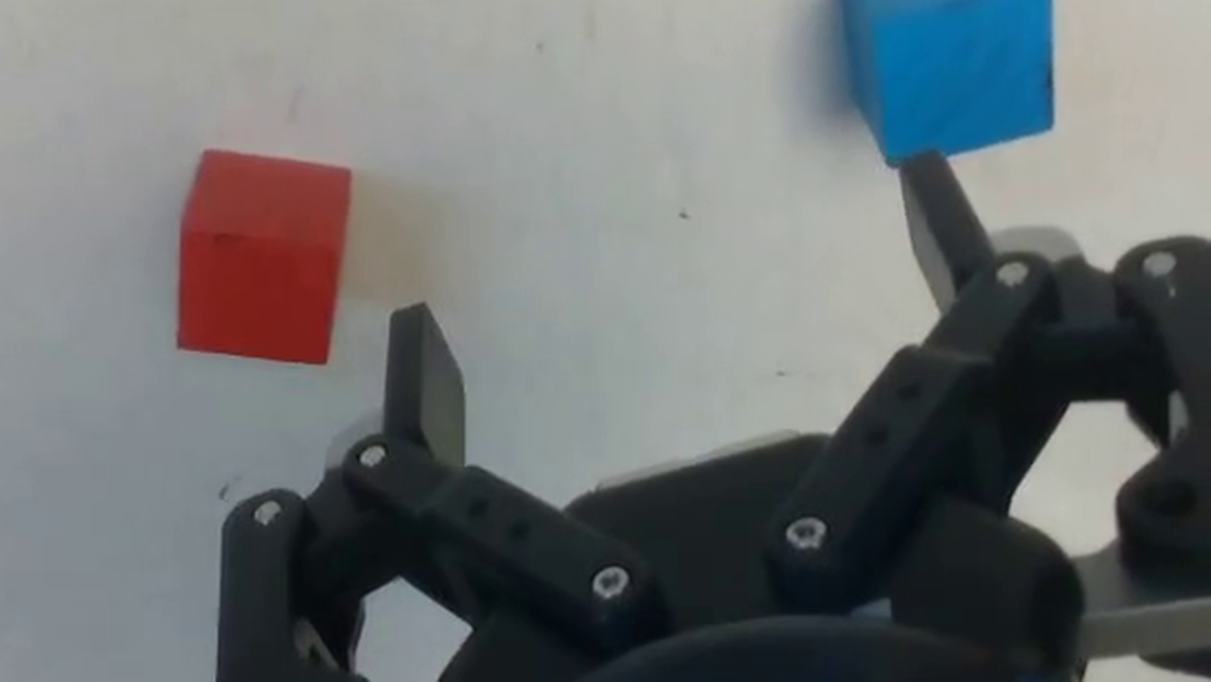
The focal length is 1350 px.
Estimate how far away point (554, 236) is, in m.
0.48
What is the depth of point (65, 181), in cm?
46.3
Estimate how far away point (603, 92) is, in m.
0.45
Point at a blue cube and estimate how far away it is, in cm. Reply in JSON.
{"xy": [945, 41], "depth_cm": 38.4}
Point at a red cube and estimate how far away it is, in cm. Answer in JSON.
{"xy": [265, 256], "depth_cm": 42.5}
